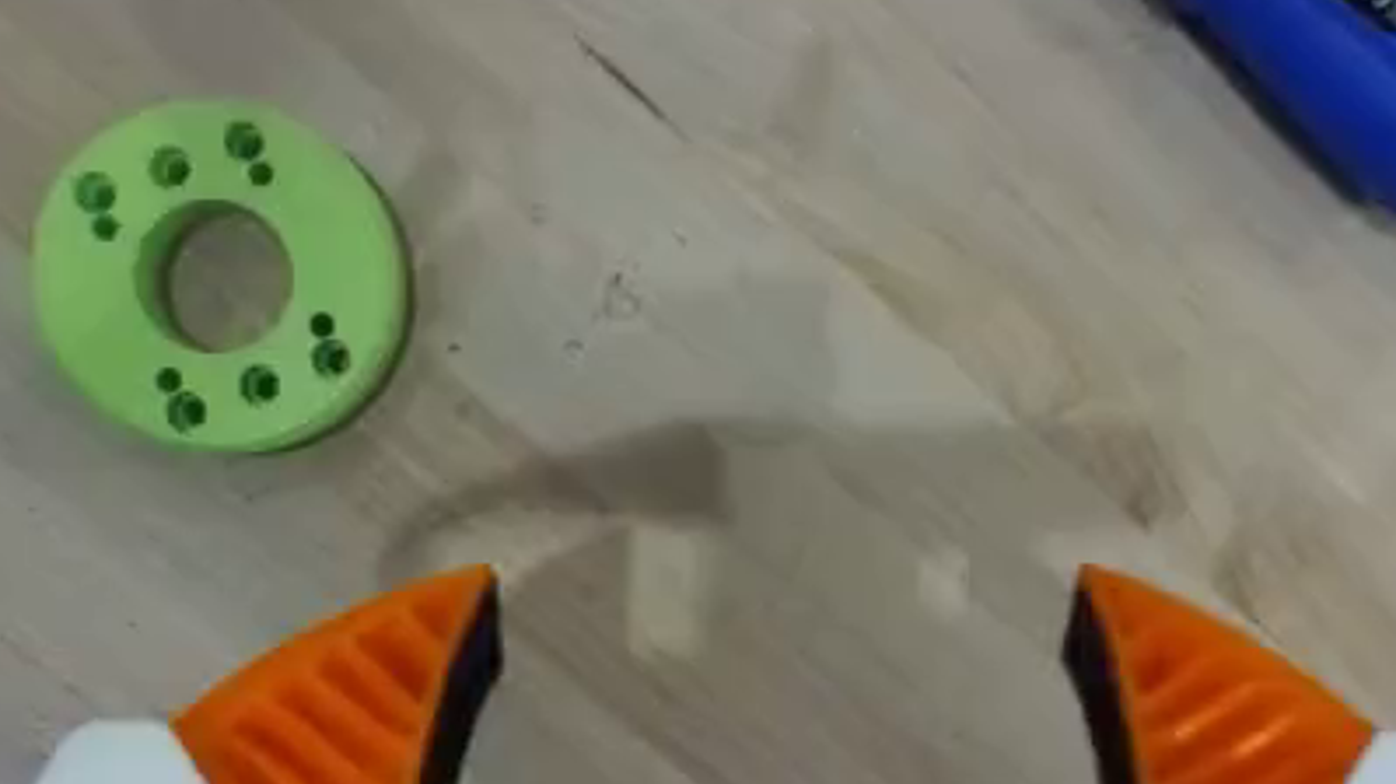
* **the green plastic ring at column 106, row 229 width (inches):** 4
